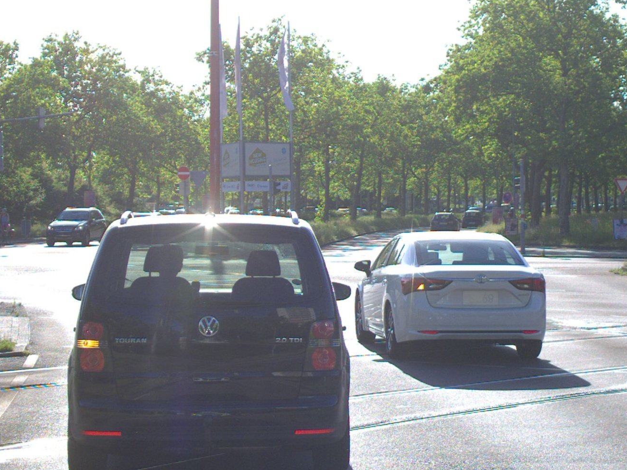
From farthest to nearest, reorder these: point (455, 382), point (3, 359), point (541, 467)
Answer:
point (3, 359), point (455, 382), point (541, 467)

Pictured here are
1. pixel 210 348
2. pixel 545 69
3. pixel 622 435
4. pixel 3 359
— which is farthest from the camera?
pixel 545 69

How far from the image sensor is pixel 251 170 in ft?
239

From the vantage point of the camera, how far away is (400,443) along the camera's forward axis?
1208cm

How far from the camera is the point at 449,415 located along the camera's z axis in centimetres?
1393

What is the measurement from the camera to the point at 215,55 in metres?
78.6

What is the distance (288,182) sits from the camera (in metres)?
65.5

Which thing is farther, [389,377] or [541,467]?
[389,377]

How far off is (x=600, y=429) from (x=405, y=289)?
590cm

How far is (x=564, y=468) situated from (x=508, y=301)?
700 cm

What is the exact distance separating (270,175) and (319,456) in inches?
2514

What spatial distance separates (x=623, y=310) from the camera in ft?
90.9

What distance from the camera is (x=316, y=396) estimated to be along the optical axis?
9.18 metres

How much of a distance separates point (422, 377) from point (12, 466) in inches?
279

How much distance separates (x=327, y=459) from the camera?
9221 mm

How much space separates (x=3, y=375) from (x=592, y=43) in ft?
206

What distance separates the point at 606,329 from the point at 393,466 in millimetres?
13702

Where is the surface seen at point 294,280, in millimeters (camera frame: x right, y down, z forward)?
(-106, 254, 9265)

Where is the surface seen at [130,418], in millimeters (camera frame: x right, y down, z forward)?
(-1017, 1012, 9098)

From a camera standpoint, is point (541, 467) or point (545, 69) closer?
point (541, 467)

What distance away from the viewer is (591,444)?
1208cm

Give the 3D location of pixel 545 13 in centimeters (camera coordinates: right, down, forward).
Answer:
(1087, -1036, 7674)

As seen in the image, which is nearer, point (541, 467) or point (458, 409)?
point (541, 467)
